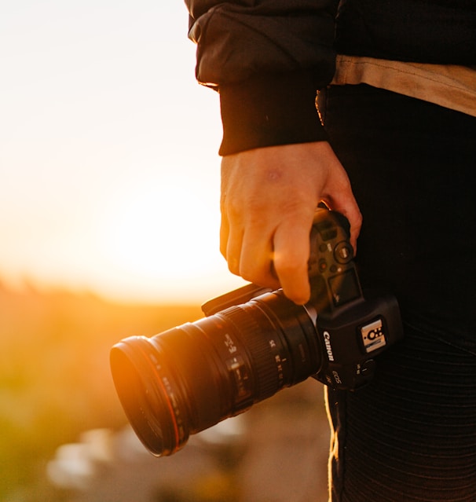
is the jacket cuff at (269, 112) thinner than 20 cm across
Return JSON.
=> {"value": true}
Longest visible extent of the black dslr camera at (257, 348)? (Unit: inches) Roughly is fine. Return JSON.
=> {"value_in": 9}
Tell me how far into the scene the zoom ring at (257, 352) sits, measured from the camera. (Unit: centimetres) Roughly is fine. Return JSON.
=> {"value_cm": 70}
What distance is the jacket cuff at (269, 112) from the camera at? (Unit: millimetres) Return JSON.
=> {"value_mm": 615}
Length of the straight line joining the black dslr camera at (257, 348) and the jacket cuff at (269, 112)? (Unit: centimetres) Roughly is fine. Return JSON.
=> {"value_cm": 19}
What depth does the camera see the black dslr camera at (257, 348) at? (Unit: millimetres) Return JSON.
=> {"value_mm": 698}
